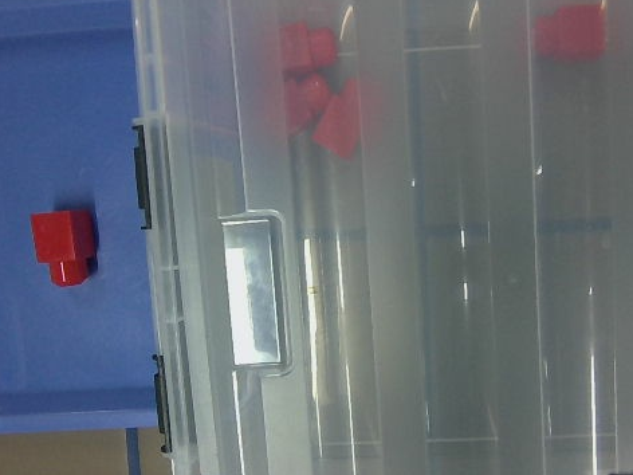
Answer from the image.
Let me know the depth of pixel (x=26, y=133). Reply in plain English.
That's 50.7 cm.
distance from pixel (x=77, y=43) to pixel (x=58, y=447)? Reply in plain English.
Roughly 32.3 cm in a straight line.
the camera and pixel (x=118, y=175) more than 20 cm apart? (Y/N)
Y.
depth of pixel (x=18, y=348)
Reply in plain English.
Pixel (x=18, y=348) sits about 52.1 cm away.
So is pixel (x=146, y=381) further from the camera than 100 cm, would you say? (Y/N)
N.
